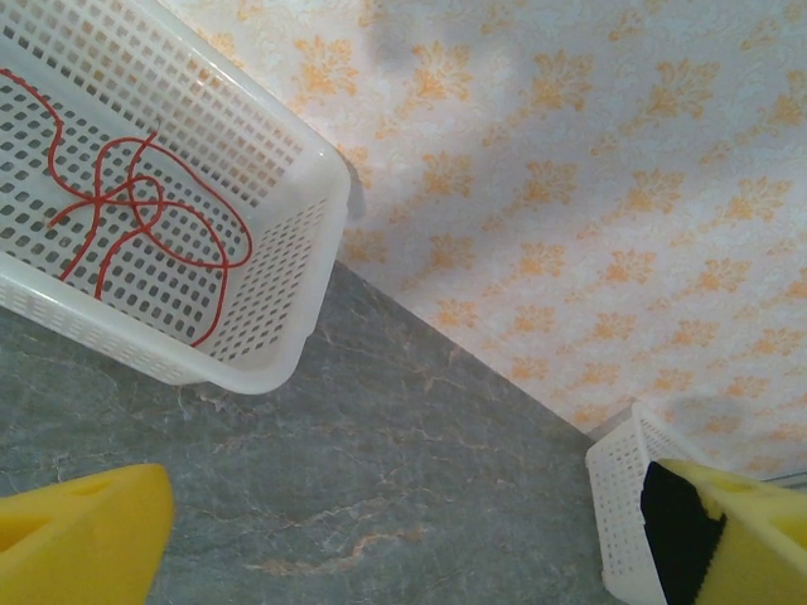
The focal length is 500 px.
Are my finger tips less than 0.9 metres off from the white basket at pixel [121, 68]? Yes or no? Yes.
